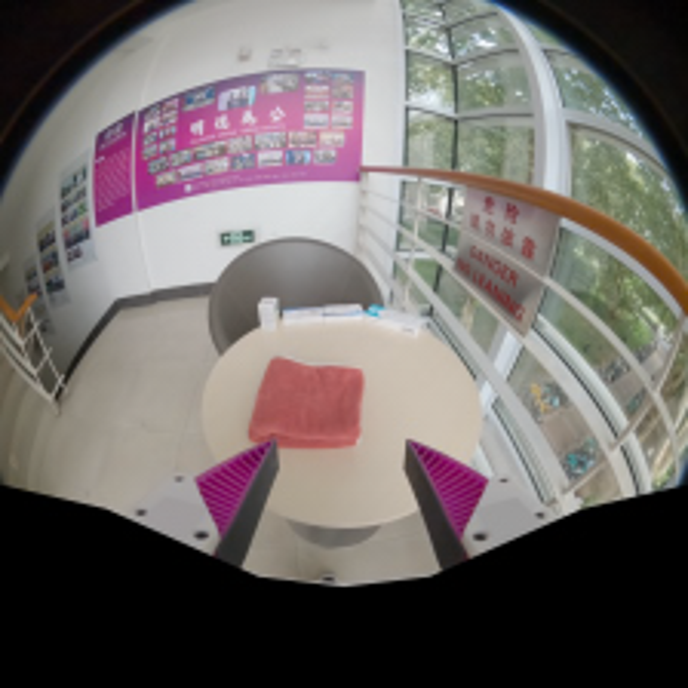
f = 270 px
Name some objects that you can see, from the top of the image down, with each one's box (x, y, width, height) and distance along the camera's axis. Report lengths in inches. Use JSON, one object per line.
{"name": "gray chair", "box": [209, 237, 175, 116], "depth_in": 51.0}
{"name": "white small box", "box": [258, 298, 22, 34], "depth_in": 26.4}
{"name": "white toothpaste box", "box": [283, 307, 43, 19], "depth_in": 28.7}
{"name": "red folded towel", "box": [249, 356, 113, 92], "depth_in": 17.5}

